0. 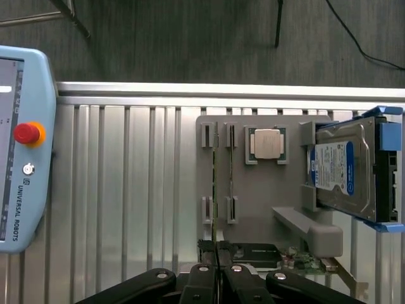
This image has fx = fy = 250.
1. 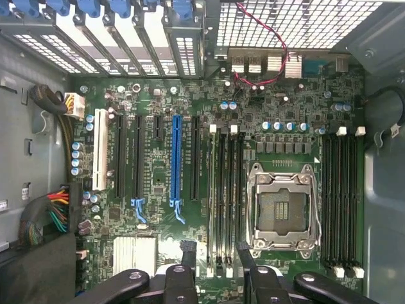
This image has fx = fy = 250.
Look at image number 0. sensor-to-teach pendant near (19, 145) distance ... 35.3 centimeters
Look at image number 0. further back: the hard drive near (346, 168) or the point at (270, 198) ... The point at (270, 198)
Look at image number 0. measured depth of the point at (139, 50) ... 123.9 centimeters
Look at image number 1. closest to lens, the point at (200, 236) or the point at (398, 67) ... The point at (398, 67)
